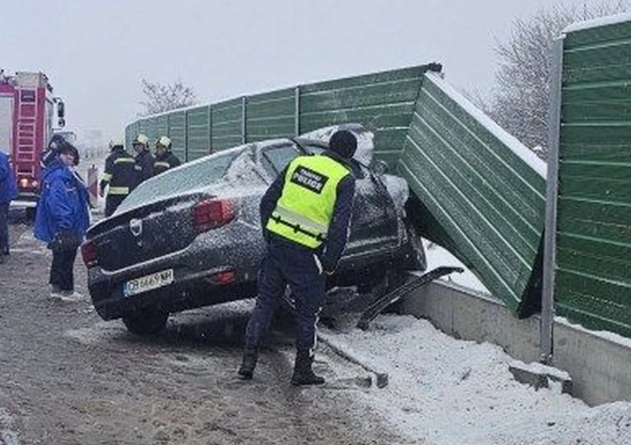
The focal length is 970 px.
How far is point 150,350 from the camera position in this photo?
7.77 meters

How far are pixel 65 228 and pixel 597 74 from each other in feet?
20.0

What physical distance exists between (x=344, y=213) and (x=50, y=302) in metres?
4.95

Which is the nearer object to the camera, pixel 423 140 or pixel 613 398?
pixel 613 398

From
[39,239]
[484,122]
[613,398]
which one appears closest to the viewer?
[613,398]

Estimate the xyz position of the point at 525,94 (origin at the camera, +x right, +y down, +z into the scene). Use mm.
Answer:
(6959, -4256, 32188)

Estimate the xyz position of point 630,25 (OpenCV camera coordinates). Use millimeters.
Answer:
(1822, -1140, 5621)

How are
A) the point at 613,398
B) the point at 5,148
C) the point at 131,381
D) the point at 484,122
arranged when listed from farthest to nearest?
the point at 5,148 → the point at 484,122 → the point at 131,381 → the point at 613,398

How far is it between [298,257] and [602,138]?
2.08 m

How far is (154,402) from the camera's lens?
5984mm

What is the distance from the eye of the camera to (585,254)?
599 cm

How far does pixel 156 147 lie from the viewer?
15023mm

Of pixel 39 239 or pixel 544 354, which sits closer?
pixel 544 354

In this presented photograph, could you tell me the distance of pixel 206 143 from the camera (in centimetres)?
1961

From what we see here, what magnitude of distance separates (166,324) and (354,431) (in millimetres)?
3628

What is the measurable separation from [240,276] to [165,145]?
738 cm

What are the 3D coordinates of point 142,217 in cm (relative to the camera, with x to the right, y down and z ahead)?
(-138, -4, 778)

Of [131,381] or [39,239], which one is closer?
[131,381]

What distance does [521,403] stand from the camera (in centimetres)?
584

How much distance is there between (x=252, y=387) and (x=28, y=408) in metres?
1.49

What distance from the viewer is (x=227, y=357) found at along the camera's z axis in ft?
24.8

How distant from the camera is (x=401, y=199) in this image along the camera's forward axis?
8953 millimetres

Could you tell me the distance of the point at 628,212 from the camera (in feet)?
18.1
